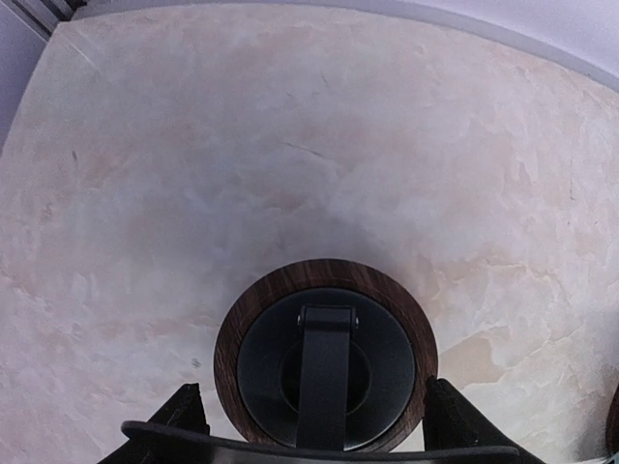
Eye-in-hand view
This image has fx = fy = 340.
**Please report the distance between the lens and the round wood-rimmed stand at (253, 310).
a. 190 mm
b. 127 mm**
b

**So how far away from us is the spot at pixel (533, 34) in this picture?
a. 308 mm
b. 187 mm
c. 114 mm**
b

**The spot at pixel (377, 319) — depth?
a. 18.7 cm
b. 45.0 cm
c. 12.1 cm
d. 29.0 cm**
c

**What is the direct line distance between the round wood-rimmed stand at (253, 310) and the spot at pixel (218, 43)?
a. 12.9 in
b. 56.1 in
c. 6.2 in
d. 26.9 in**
c

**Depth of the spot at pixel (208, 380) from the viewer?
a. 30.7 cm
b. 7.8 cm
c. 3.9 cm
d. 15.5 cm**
d

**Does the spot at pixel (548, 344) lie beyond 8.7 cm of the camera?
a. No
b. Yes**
b

